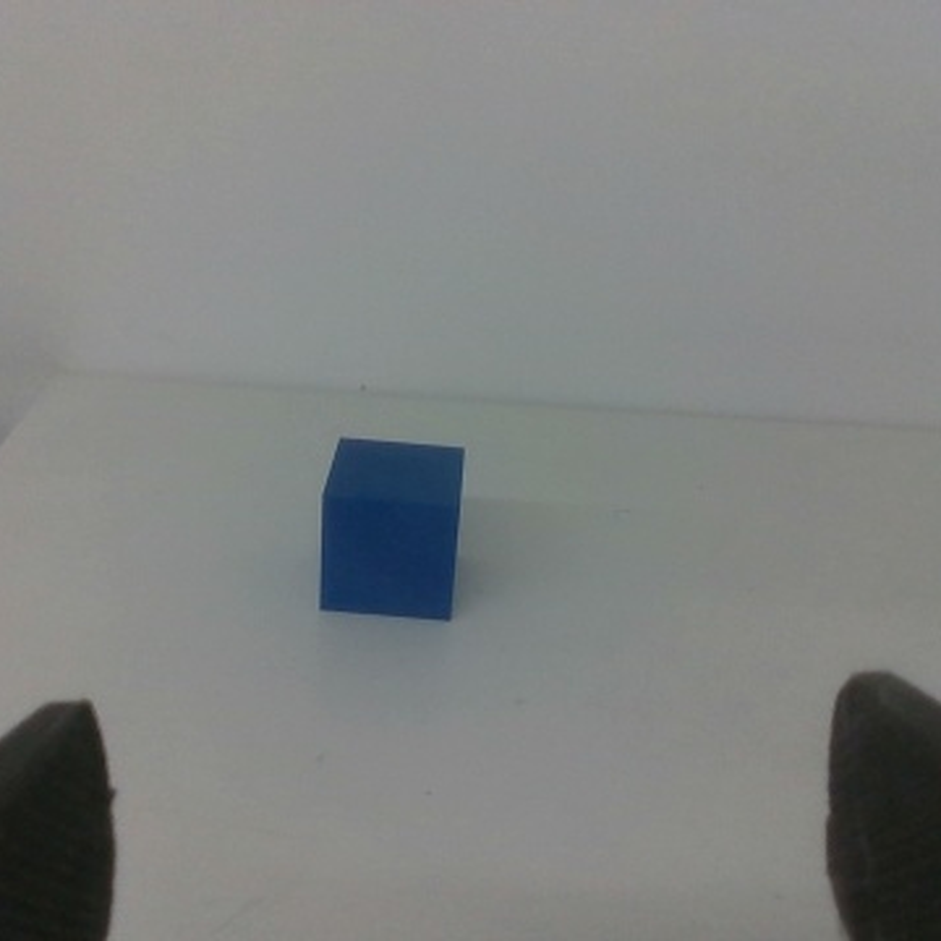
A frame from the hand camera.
(1) What's the actual width across the blue cube at (x=393, y=526)?
Solution: 2.0 inches wide.
